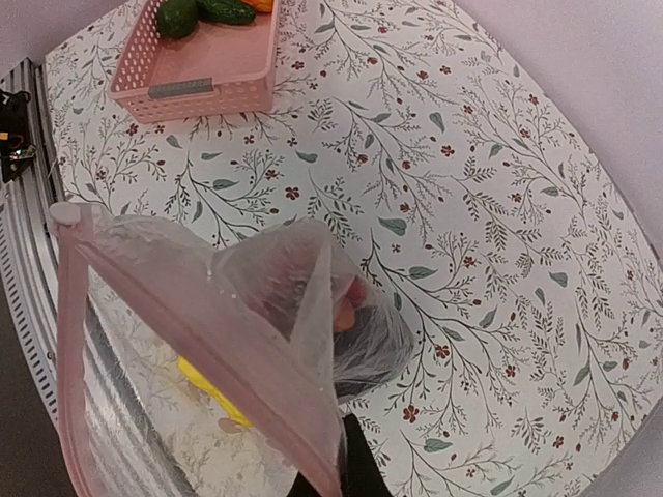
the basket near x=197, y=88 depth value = 0.35 m
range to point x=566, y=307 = 0.37 m
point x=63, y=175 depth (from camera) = 0.40 m
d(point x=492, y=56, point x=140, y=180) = 0.55 m
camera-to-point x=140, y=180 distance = 0.40 m
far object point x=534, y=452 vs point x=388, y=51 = point x=388, y=51
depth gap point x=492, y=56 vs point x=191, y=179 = 0.06 m
